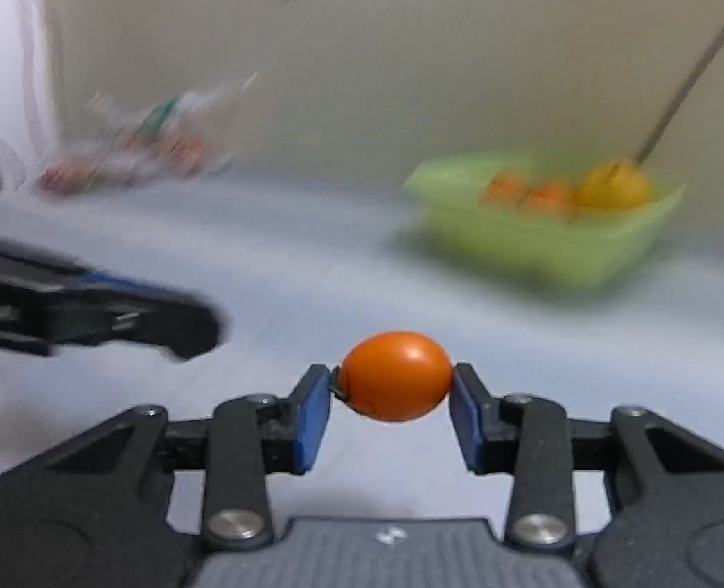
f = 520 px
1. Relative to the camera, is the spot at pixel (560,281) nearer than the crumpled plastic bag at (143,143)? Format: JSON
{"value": true}
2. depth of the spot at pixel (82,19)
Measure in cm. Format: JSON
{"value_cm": 66.0}
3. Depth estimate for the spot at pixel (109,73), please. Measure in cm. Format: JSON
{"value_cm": 68.2}
